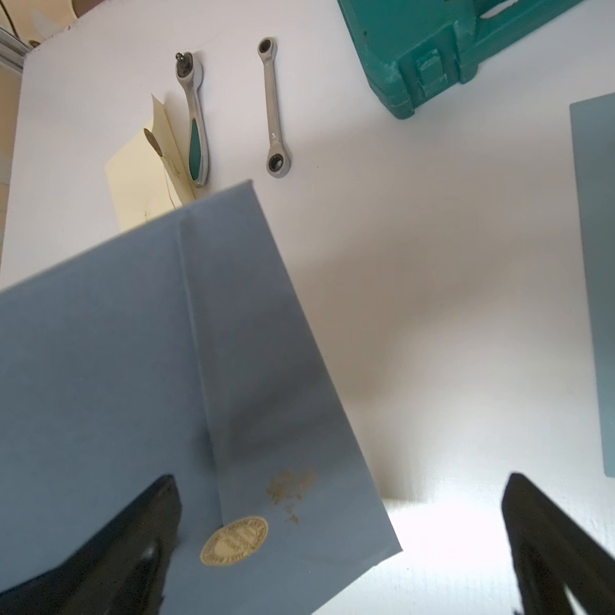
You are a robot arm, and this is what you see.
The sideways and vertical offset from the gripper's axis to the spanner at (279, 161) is 0.06 metres to the left and 0.05 metres up.
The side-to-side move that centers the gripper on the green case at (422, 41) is 0.06 metres to the right.
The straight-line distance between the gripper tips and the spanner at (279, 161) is 0.30 metres.
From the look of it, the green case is 0.23 metres from the camera.
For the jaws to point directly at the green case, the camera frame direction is up.
